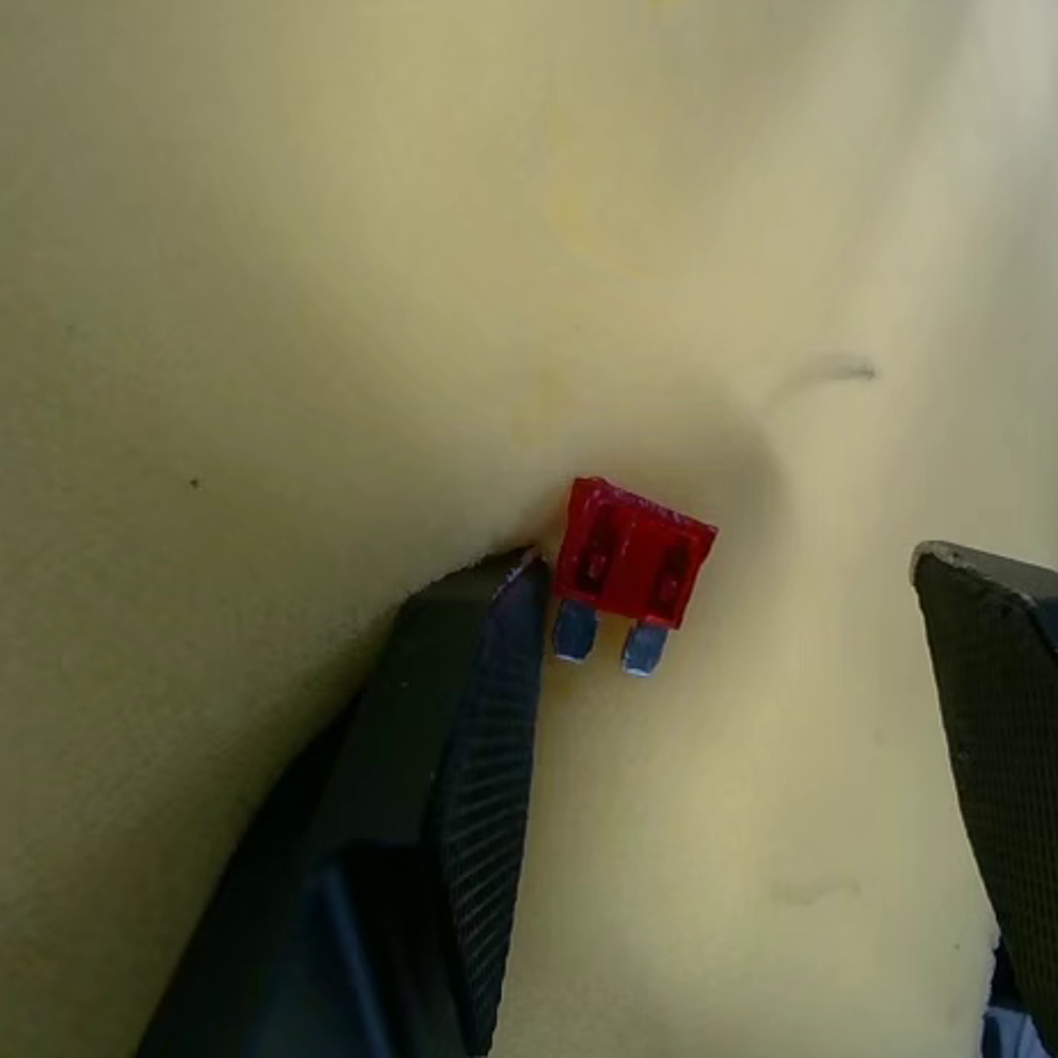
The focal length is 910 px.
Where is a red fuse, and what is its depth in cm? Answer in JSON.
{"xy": [630, 559], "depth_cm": 9.7}
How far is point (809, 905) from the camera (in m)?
0.126
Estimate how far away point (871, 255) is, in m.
0.147
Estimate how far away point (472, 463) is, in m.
0.088
